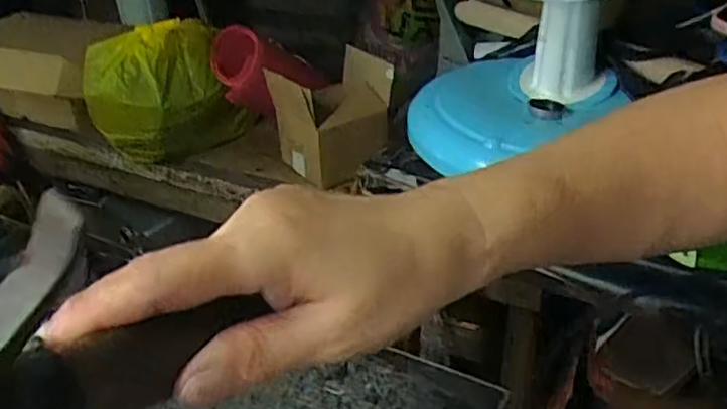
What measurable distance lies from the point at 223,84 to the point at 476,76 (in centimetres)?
47.7

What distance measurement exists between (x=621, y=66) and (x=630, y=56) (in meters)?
0.02

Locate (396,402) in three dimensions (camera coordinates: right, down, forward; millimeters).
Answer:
(18, 107, 357)

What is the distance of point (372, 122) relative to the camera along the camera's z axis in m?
1.03

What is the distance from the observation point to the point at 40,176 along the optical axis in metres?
1.35

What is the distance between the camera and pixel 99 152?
123.9cm

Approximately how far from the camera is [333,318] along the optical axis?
0.22 m

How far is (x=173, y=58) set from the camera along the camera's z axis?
1.08m

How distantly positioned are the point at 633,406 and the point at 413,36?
1.57 m

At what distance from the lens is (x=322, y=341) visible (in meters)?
0.22

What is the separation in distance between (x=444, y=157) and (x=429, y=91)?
123 mm

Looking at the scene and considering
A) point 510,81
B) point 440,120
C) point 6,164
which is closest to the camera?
point 440,120

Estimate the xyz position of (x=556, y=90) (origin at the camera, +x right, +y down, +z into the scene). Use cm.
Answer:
(22.3, -13.2, 76.0)

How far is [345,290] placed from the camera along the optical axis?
0.22 m

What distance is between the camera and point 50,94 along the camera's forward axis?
1.17 m

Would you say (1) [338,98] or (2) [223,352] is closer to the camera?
(2) [223,352]

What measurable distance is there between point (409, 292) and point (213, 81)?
3.318ft

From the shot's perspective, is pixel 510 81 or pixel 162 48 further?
pixel 162 48

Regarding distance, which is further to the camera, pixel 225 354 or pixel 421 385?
pixel 421 385

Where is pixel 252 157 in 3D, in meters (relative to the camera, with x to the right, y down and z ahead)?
(-0.193, -0.081, 1.139)

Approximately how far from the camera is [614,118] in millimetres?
311

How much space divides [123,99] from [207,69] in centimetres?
17.0

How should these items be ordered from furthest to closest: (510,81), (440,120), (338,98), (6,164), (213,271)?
(6,164)
(338,98)
(510,81)
(440,120)
(213,271)
